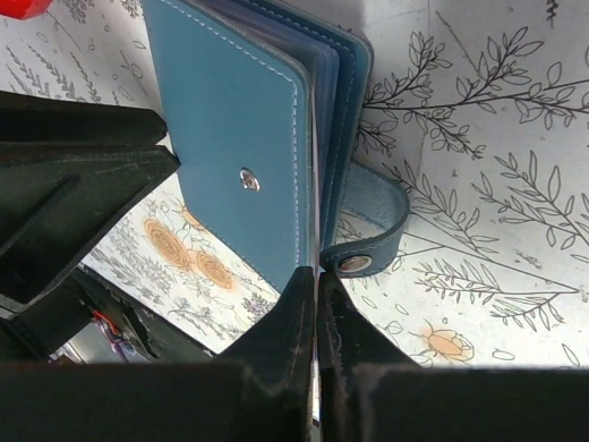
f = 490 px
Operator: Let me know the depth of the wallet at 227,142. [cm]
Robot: 15.5 cm
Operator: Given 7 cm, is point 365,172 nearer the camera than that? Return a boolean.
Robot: false
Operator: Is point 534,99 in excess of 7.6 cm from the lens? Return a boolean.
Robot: true
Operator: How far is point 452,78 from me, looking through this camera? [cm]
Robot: 11.6 cm
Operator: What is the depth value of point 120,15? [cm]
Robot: 18.9 cm
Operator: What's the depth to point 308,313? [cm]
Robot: 10.3 cm
